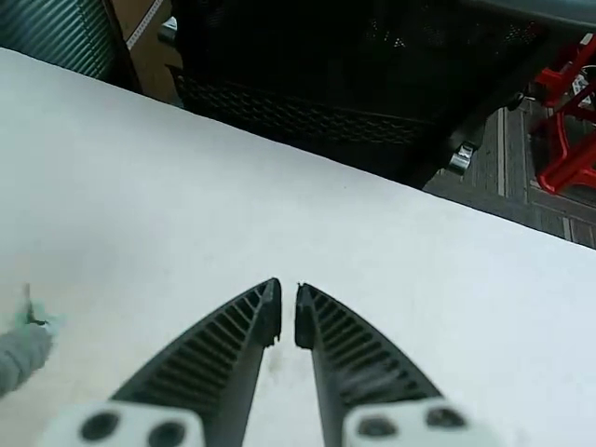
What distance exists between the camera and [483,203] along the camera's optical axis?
4.673ft

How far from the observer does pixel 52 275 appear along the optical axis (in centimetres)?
33.2

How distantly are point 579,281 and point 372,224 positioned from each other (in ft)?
0.751

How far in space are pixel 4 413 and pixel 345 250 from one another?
288mm

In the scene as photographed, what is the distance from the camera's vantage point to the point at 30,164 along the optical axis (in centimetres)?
37.5

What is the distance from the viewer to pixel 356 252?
1.319ft

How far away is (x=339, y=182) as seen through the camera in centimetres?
44.2

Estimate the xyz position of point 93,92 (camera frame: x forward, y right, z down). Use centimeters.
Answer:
(43.0, -21.9, -13.4)

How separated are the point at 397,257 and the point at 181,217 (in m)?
0.208

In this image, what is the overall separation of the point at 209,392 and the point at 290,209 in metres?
0.328

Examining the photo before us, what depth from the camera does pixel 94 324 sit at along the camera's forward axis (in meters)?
0.320

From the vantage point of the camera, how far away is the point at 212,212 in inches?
15.39

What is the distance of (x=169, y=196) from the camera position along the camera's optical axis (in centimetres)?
38.9

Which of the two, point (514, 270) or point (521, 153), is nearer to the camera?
point (514, 270)

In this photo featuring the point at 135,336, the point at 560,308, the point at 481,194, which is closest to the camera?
the point at 135,336

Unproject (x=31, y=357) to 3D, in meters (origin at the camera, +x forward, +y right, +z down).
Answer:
(0.298, -0.197, 0.095)

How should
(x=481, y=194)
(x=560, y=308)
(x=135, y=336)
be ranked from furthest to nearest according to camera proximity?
1. (x=481, y=194)
2. (x=560, y=308)
3. (x=135, y=336)

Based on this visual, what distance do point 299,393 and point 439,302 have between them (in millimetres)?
157

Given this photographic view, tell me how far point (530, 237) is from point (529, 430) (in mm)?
202

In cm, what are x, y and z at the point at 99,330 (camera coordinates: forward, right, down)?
(31.8, -15.8, 8.0)

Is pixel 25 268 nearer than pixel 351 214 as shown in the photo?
Yes

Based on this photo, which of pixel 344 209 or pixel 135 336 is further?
pixel 344 209

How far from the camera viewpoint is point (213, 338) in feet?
0.347
